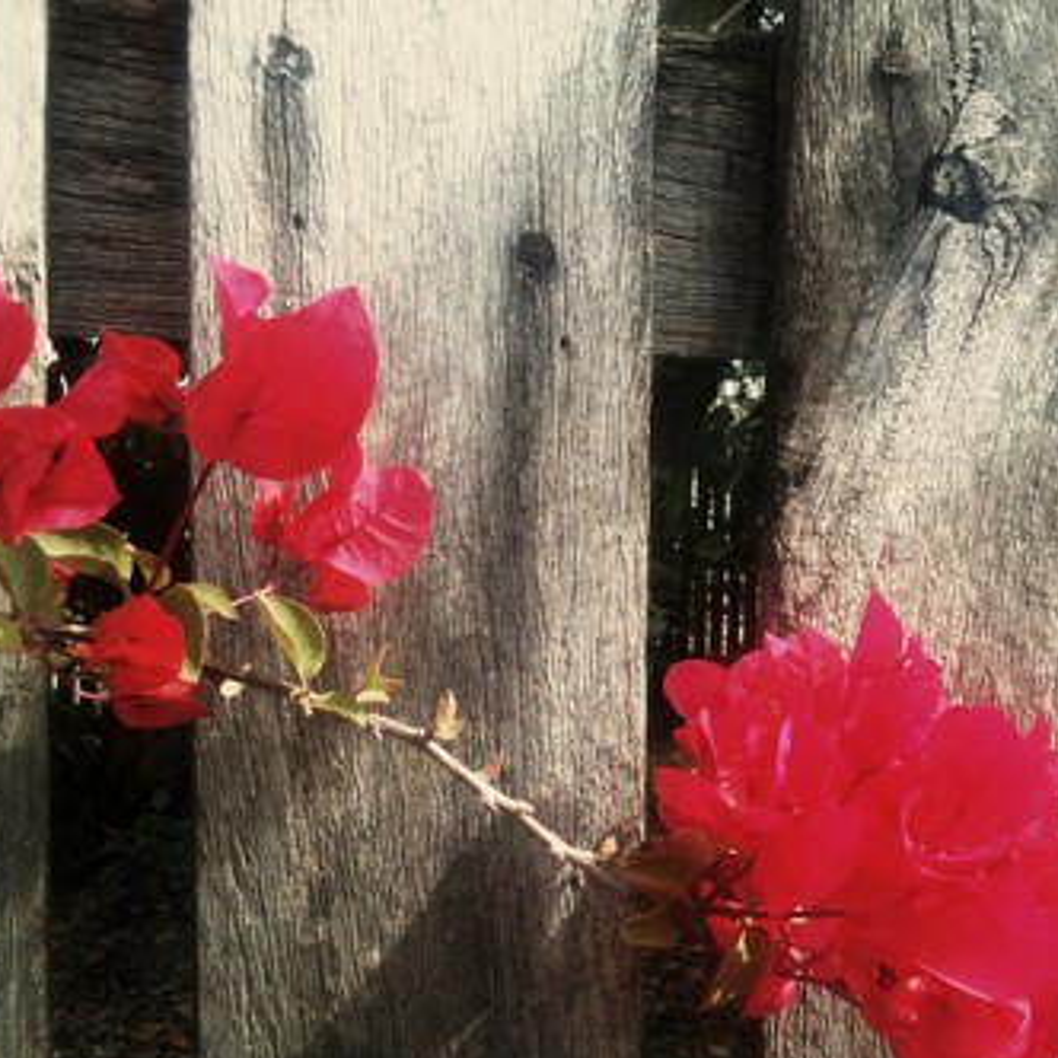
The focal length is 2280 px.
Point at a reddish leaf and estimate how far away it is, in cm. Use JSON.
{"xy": [288, 390], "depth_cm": 48.5}
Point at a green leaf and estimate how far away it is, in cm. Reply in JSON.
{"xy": [90, 552], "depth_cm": 51.7}
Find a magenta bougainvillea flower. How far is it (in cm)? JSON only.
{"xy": [900, 865], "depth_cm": 50.0}
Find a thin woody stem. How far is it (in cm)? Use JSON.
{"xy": [371, 724], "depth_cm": 52.7}
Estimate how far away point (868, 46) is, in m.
0.565
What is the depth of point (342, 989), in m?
0.553
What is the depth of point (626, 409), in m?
0.557
